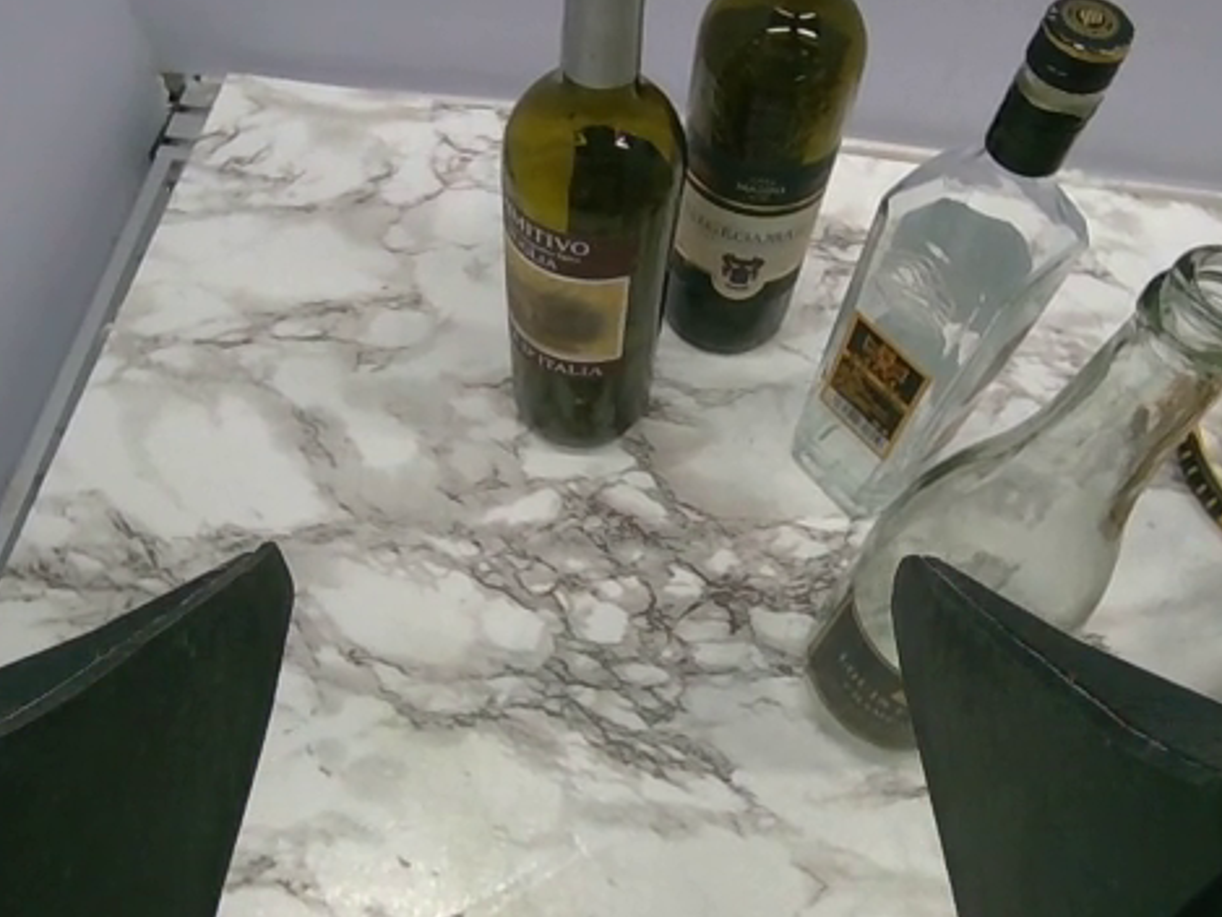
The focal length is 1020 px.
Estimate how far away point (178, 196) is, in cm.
61.4
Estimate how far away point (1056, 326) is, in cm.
61.5
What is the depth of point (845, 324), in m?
0.451
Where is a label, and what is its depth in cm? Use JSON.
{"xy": [874, 386], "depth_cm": 45.5}
